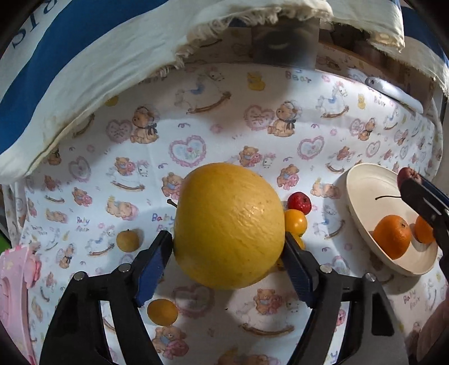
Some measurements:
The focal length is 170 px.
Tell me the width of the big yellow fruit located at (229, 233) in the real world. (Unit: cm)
6.2 cm.
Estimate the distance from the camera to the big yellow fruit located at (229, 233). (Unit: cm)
7.9 cm.
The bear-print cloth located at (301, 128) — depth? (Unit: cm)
15.4 cm.
